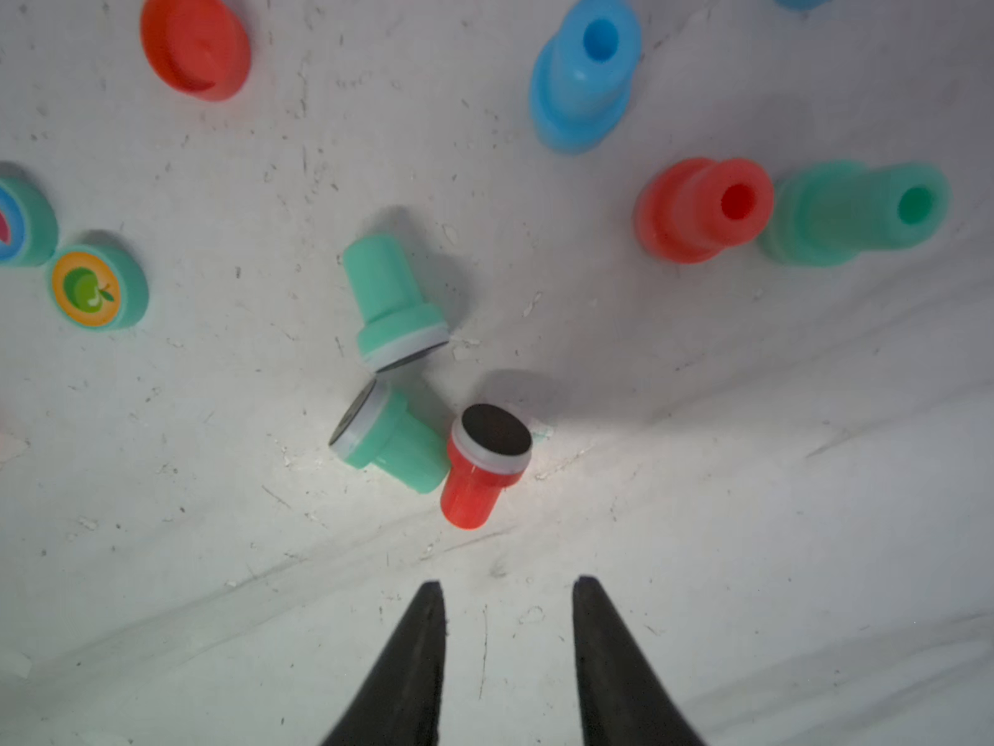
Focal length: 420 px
- move to the teal stamp near 391,439 in tool frame: left: 3.5 centimeters / up: 1.3 centimeters / forward: 4.0 centimeters
- gripper lateral delta to the red stamp near 482,464: left: 0.8 centimeters
- remaining fingertip advance to the red stamp near 482,464: 3.5 centimeters
- the red stamp near 482,464 vertical offset from gripper line, end-effector frame: up: 0.8 centimeters
